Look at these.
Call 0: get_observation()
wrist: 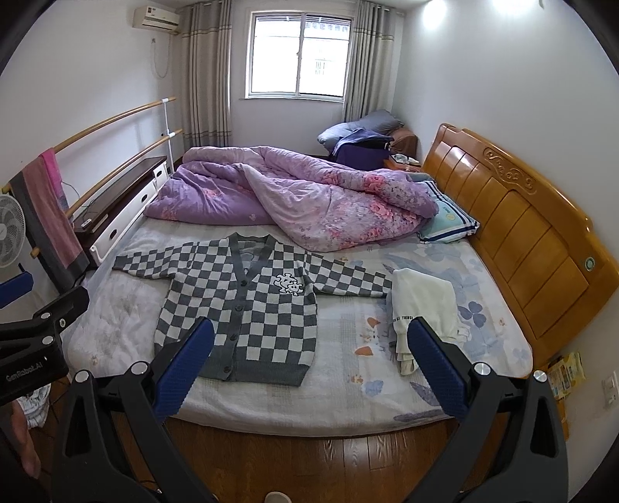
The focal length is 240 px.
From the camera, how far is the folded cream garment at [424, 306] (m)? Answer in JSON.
{"result_m": 0.72}

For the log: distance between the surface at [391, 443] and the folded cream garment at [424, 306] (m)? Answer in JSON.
{"result_m": 0.75}

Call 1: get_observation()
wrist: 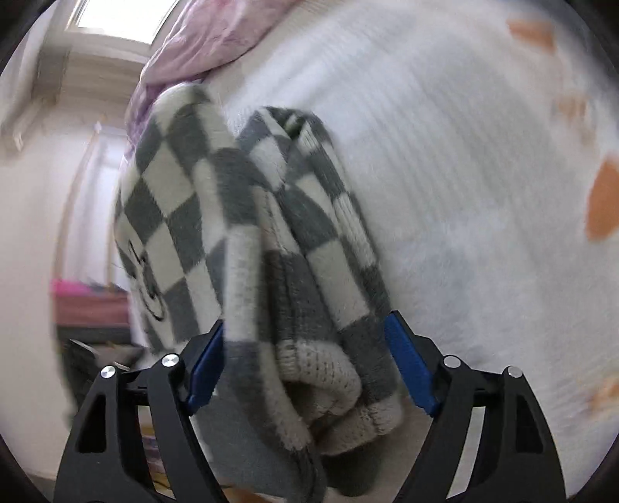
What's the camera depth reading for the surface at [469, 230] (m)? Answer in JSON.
{"result_m": 0.13}

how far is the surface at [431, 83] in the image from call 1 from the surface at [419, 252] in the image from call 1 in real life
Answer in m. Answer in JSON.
{"result_m": 0.15}

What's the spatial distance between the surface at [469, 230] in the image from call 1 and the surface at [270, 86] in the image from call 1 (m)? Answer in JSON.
{"result_m": 0.33}

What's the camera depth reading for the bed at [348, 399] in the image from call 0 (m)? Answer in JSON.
{"result_m": 0.60}

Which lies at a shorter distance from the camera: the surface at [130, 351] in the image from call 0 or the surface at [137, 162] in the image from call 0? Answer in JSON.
{"result": "surface at [130, 351] in the image from call 0"}

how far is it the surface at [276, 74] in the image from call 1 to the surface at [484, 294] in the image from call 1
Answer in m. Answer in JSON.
{"result_m": 0.38}

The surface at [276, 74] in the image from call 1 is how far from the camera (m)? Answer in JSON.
{"result_m": 0.29}

